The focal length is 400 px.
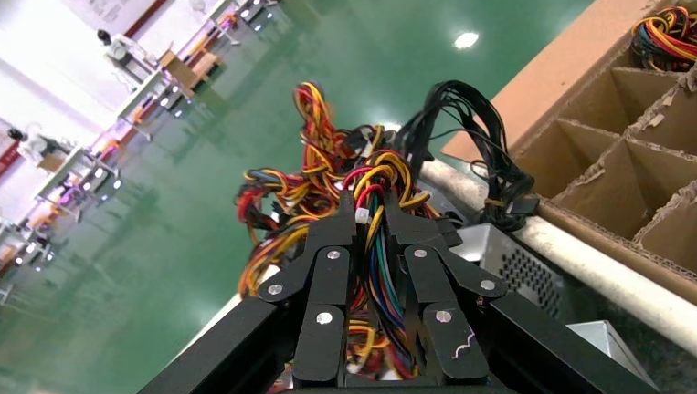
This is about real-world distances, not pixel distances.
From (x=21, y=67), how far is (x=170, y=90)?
182.7 centimetres

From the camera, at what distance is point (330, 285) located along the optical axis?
0.353ft

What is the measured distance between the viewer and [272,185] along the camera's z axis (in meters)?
0.385

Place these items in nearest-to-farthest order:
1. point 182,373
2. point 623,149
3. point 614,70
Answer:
point 182,373 → point 623,149 → point 614,70

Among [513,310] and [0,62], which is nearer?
[513,310]

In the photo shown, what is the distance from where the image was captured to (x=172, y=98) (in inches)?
223.82

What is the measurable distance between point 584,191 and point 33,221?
6.748m

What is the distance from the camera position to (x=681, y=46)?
0.407 m

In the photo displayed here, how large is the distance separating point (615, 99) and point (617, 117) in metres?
0.024

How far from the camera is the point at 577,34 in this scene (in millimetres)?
531

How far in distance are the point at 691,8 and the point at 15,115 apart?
22.567 ft

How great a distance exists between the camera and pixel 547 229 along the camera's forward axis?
34.9 centimetres

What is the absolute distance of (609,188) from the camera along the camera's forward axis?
40.7 cm

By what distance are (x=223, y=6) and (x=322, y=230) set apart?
6.818 metres

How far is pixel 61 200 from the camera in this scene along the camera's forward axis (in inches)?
211.08

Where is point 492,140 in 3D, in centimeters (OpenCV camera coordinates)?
(14.7, -5.8, 41.0)

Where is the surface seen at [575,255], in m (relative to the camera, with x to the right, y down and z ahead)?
(0.182, 0.047, 0.321)

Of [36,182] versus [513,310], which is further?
[36,182]

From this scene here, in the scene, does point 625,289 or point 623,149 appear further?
point 623,149

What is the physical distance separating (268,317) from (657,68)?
50.3 centimetres

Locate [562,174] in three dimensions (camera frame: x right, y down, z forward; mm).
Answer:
(258, -27, 483)

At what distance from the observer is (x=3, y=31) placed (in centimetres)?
494.7

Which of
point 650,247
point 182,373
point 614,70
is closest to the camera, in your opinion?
point 182,373
